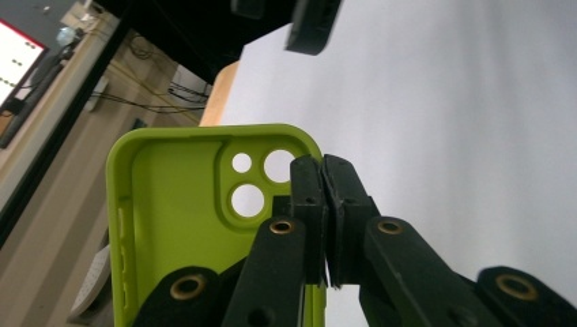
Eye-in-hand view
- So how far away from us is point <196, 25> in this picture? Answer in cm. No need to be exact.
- About 137 cm.
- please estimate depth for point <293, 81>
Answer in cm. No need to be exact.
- About 44 cm.
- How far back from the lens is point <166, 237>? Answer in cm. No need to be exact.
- Point <166, 237> sits about 14 cm away.
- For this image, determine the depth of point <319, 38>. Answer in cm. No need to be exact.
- That's 17 cm.
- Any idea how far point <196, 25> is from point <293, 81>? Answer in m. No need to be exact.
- 1.15 m or so.
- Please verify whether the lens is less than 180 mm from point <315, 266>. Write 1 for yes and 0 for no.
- 1
